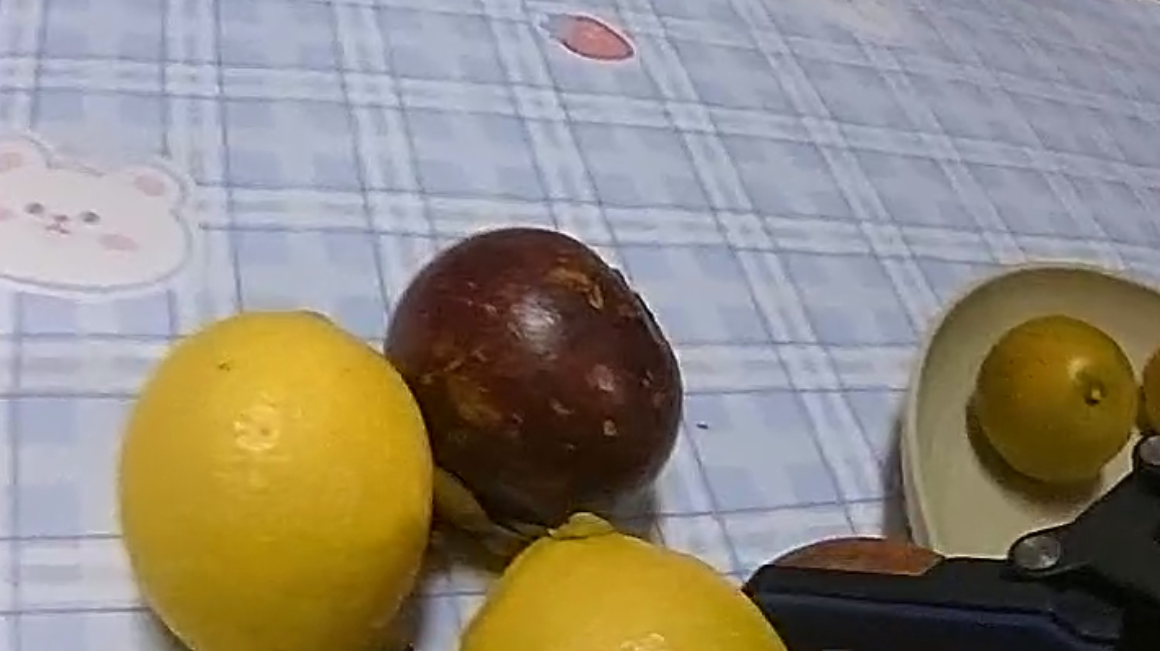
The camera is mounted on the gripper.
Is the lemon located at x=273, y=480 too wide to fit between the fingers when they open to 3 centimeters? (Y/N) Y.
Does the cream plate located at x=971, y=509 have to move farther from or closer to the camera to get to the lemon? Closer.
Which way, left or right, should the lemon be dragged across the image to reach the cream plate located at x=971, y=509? Right.
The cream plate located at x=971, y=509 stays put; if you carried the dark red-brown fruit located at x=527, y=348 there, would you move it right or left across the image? Right.
